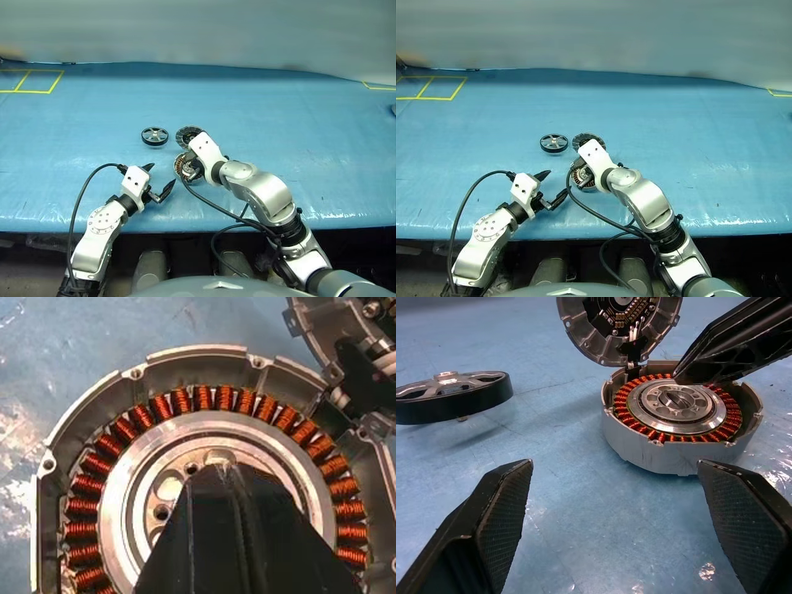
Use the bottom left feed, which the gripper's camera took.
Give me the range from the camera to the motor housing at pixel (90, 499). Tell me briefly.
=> It's roughly 12.8 cm from the lens.
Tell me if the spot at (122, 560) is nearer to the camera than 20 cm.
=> yes
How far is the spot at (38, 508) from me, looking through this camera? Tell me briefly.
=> About 11.9 cm.
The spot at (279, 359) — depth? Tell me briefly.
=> Roughly 13.7 cm from the viewpoint.
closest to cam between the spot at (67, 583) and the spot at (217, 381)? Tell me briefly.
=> The spot at (67, 583) sits closer.
